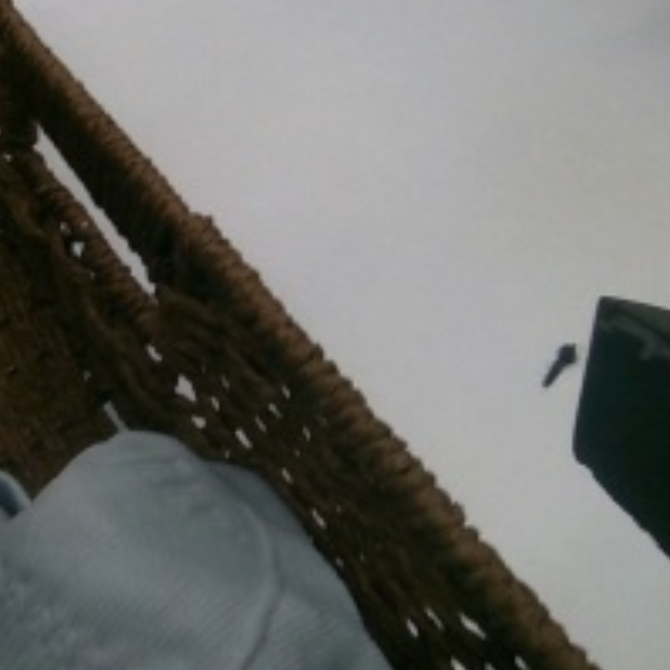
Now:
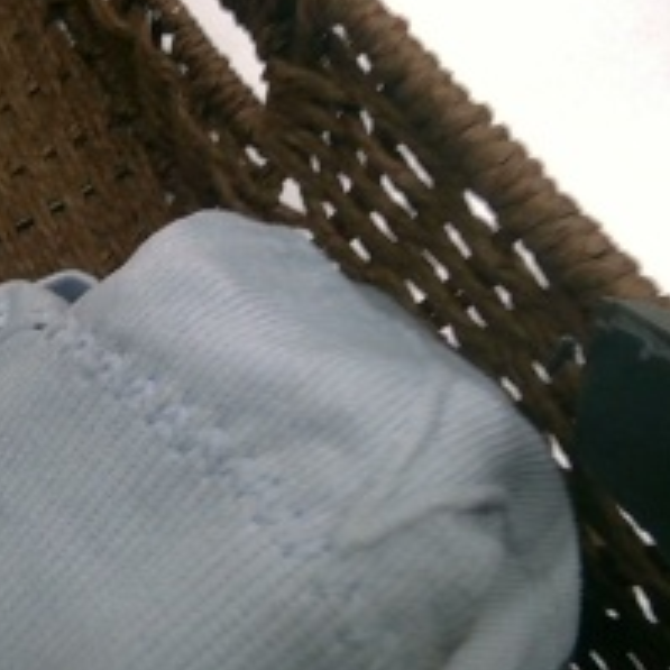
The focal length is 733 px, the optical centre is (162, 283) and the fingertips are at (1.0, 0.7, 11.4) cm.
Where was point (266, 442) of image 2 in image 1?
[135, 659]
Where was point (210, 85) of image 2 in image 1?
[114, 292]
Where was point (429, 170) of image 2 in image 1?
[285, 386]
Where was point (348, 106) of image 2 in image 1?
[220, 329]
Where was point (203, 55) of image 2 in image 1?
[108, 265]
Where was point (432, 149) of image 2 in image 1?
[283, 373]
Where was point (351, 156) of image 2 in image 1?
[227, 365]
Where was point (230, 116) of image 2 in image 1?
[132, 318]
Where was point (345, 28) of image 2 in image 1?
[211, 274]
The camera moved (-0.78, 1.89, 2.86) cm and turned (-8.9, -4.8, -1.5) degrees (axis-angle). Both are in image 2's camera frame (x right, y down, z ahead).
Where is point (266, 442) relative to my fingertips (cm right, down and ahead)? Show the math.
Match in image 1: (135, 659)
Lens distortion: small
Corrected for the turn = (135, 659) rotated by (8.9, 4.8, 1.5) degrees = (189, 525)
Parallax in y = 525 − 442 = 83 px
Pixels from centre = 525 − 283 = 242 px
Depth = (focal length × move down − pixels from centre × move ahead) / parallax = (733 × 1.89 − 242 × 2.86) / 83 = (1385.37 − 692.12) / 83 = 693.25 / 83 = 8.4 cm
Right of the camera = (x − centre x) × depth / focal length = (266 − 162) × 8.4 / 733 = 1.2 cm
Down from the camera = (y − centre y) × depth / focal length = (442 − 283) × 8.4 / 733 = 1.8 cm
Offset = (right, down, depth) − fingertips = (1.2, 1.8, 8.4) − (1.0, 0.7, 11.4) = (0.2, 1.1, -3.0) cm
Would closing now pinch that exact spot? maybe
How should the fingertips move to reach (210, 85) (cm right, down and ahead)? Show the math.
Match in image 1: (114, 292)
Lens distortion: small
Corrected for the turn = (114, 292) rotated by (8.9, 4.8, 1.5) degrees = (177, 177)
Parallax in y = 177 − 85 = 92 px
Pixels from centre = 177 − 283 = -106 px
Depth = (focal length × move down − pixels from centre × move ahead) / parallax = (733 × 1.89 − (-106) × 2.86) / 92 = (1385.37 − (-303.16)) / 92 = 1688.53 / 92 = 18.4 cm
Right of the camera = (x − centre x) × depth / focal length = (210 − 162) × 18.4 / 733 = 1.2 cm
Down from the camera = (y − centre y) × depth / focal length = (85 − 283) × 18.4 / 733 = -5.0 cm
Offset = (right, down, depth) − fingertips = (1.2, -5.0, 18.4) − (1.0, 0.7, 11.4) = (0.2, -5.7, 7.0) cm
Would closing now pinch that exact spot? no
